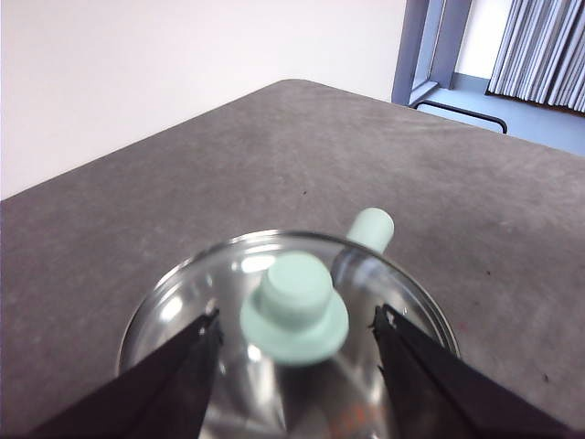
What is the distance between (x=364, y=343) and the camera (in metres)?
0.239

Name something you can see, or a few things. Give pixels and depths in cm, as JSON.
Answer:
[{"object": "knob", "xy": [294, 297], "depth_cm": 17.0}]

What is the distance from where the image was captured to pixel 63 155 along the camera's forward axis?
0.563m

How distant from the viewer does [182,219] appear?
1.644 feet

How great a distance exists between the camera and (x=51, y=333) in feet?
1.207

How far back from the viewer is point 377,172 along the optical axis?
608mm

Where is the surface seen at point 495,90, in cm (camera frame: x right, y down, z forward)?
(139.4, -92.2, 296.5)

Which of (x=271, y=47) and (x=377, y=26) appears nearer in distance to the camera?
(x=271, y=47)

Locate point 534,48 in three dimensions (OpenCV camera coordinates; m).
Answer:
(1.508, -1.106, 2.680)

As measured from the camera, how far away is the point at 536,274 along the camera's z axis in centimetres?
45.1

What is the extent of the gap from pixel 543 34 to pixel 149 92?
2.814 meters

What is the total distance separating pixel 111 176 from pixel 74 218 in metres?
0.093

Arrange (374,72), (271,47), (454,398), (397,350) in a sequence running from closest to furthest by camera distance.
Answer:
(454,398) < (397,350) < (271,47) < (374,72)

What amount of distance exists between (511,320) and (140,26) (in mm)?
589

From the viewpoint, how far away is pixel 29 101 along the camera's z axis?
502 mm

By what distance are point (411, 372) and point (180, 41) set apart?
667mm

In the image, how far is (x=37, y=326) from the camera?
0.374 m

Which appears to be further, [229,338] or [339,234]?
[339,234]
